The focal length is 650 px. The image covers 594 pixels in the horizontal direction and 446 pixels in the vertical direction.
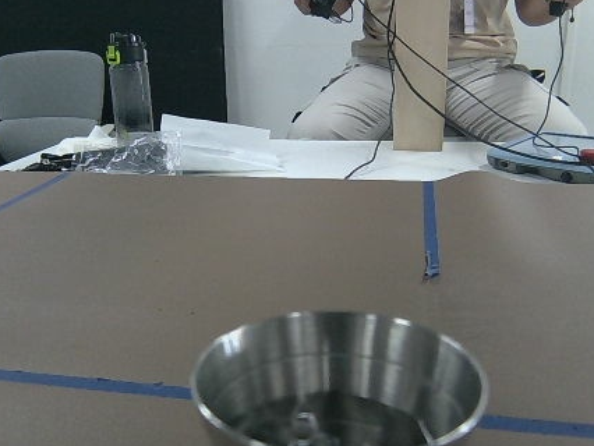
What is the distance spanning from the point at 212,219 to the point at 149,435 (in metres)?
0.297

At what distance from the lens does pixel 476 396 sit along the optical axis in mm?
228

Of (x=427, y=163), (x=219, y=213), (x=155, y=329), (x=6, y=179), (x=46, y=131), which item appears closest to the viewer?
(x=155, y=329)

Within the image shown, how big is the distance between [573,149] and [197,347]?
907 millimetres

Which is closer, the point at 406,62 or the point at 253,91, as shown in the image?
the point at 406,62

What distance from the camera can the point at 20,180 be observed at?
2.333 feet

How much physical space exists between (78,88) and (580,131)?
1.773 metres

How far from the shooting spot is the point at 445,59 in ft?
3.941

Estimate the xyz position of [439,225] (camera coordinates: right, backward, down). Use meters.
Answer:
(0.118, -0.538, 0.002)

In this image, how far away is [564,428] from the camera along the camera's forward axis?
28.4 cm

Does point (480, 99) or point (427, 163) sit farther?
point (480, 99)

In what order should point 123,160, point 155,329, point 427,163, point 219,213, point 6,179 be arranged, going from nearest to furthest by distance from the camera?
point 155,329, point 219,213, point 6,179, point 123,160, point 427,163

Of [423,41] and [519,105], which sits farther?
[519,105]

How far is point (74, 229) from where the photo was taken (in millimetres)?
548

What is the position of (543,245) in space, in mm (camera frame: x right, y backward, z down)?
(183, -489, 17)

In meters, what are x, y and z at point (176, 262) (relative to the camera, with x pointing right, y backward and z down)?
(-0.088, -0.472, 0.029)

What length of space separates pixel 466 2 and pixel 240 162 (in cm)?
79.8

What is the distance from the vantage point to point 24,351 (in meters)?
0.356

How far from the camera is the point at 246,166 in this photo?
3.684 ft

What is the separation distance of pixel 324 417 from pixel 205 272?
0.763ft

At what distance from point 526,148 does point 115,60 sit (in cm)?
72.7

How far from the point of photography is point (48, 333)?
37.4cm

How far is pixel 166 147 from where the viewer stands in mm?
1018
